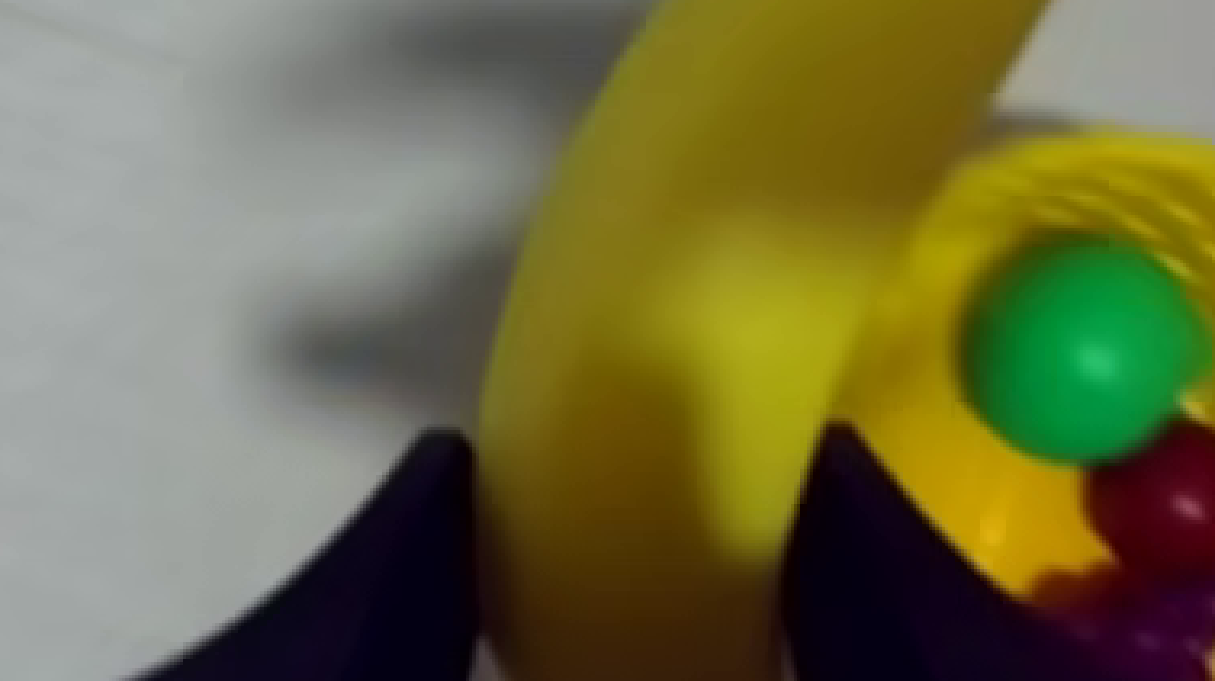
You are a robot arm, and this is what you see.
Estimate the camera's range to the round green toy seen at x=1091, y=345. [cm] Format: JSON

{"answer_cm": 30.3}

How much jaw opening does the round green toy seen at x=1091, y=345 require (cm)? Format: JSON

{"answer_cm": 6.0}

